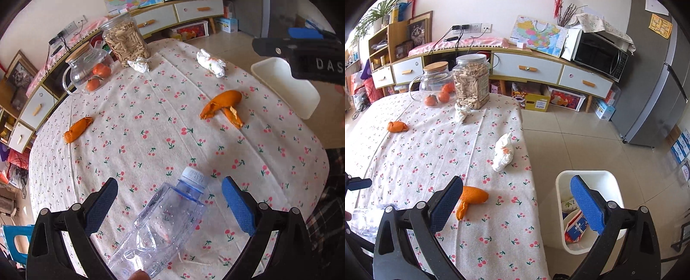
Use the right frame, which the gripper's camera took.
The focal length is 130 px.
Compute the norm of the vector from the white bin at (588, 178) to the seed jar at (471, 81).
(A) 0.436 meters
(B) 1.062 meters
(C) 0.280 meters
(D) 0.681 meters
Answer: A
Assess if the red-and-blue carton at (576, 228) is at a larger distance from the camera than the large orange peel at (472, 197).
(A) Yes
(B) No
Answer: A
Estimate the distance between the camera and the white bin at (588, 178).
(A) 0.163 meters
(B) 0.351 meters
Answer: B
Depth estimate for the paper cup at (568, 203), please.
(A) 0.238 meters
(B) 0.756 meters
(C) 0.424 meters
Answer: C
